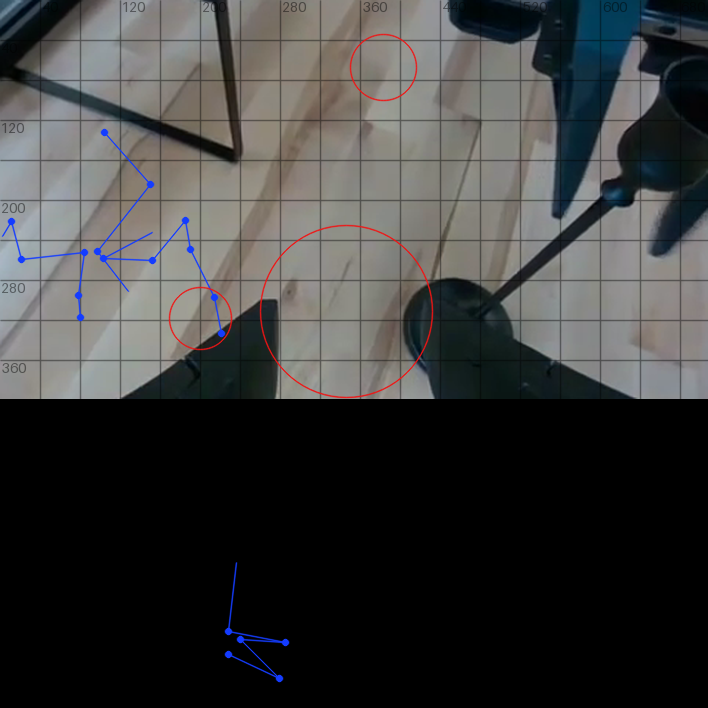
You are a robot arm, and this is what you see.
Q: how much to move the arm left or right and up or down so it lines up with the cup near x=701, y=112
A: Right: 0.098 m; up: 0.043 m
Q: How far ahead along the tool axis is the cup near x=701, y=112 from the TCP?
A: 0.038 m
